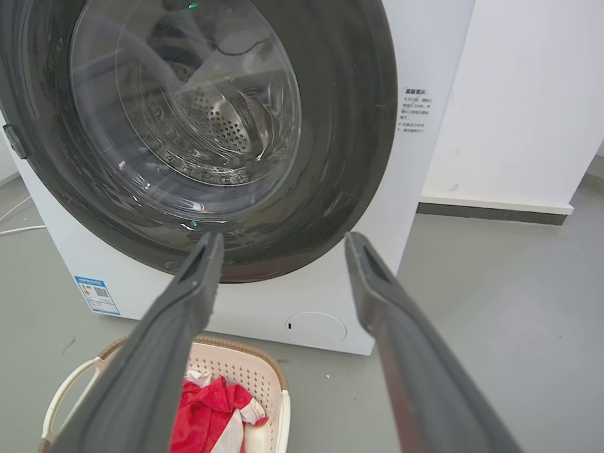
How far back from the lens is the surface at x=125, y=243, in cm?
47.6 centimetres

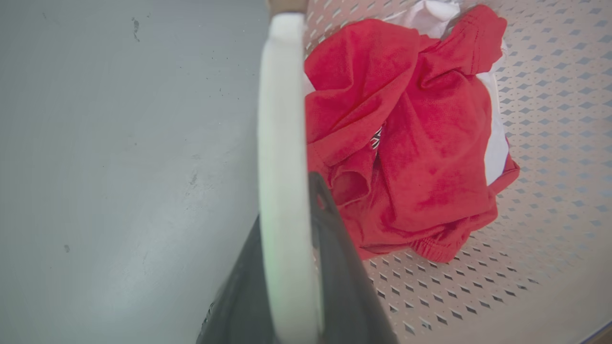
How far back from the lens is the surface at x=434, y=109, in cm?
18.0 centimetres

